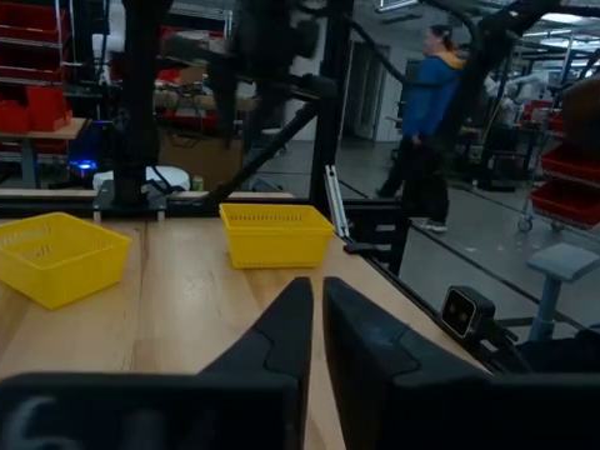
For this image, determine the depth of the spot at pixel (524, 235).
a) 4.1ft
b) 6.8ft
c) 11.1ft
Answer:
c
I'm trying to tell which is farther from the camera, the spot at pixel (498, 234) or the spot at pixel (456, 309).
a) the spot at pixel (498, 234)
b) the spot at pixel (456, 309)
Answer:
a
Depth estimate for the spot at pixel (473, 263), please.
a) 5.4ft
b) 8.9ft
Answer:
b
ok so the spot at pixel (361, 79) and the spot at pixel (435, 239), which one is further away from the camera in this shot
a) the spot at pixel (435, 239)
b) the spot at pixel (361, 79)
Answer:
b
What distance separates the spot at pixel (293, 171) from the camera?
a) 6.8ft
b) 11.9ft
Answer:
b
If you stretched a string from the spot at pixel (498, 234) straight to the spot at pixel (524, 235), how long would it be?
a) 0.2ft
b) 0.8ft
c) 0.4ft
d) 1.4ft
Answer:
b
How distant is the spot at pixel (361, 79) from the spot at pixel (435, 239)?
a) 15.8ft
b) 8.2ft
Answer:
b
